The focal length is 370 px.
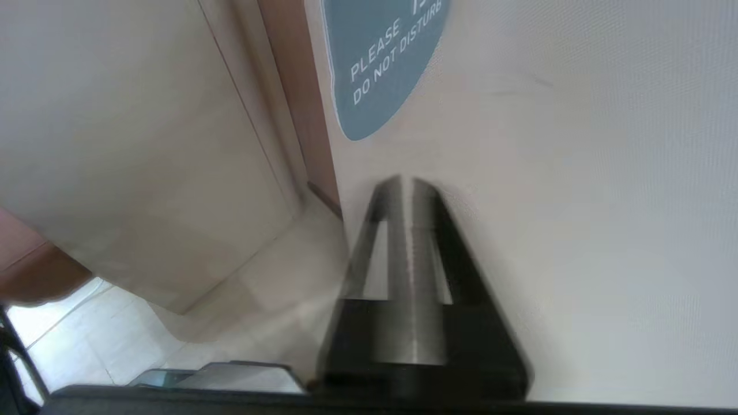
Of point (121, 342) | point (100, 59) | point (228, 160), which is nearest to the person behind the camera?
point (100, 59)

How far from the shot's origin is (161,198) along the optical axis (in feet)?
2.271

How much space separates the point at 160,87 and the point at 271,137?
0.991 ft

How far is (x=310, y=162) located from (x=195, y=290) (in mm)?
466

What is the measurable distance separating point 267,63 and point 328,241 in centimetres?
56.2

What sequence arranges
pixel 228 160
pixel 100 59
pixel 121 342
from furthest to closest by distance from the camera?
pixel 121 342 > pixel 228 160 > pixel 100 59

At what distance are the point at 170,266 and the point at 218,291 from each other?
0.771ft

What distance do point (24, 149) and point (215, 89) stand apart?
26.8cm

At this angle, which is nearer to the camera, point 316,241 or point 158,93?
point 158,93

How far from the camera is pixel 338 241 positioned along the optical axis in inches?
44.03

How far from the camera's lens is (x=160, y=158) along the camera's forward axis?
24.66 inches

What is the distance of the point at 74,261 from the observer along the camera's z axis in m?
0.668

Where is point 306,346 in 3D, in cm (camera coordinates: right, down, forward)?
(-16.4, 36.2, 96.9)

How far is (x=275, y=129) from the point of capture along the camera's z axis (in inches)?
32.98

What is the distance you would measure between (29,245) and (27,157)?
22.4 centimetres

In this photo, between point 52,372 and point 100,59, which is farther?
point 52,372

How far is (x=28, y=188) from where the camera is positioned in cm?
50.1

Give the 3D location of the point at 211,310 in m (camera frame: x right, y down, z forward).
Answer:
(-0.440, 0.286, 1.033)

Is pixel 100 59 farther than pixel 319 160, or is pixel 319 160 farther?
pixel 319 160

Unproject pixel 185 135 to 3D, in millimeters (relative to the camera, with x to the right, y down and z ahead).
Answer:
(-316, -127, 634)

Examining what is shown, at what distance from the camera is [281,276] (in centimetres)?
107.0

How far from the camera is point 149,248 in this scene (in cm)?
75.8

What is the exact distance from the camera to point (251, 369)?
0.699 metres
